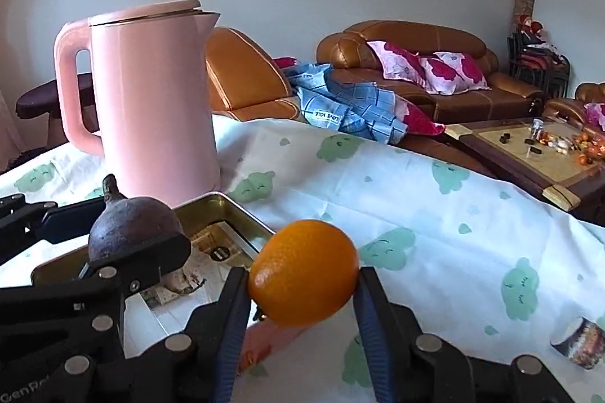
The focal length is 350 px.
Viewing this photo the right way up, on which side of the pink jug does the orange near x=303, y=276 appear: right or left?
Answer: right
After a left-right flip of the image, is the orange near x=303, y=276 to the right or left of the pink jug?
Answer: left
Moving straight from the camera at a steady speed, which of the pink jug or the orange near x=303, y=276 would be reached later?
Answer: the pink jug
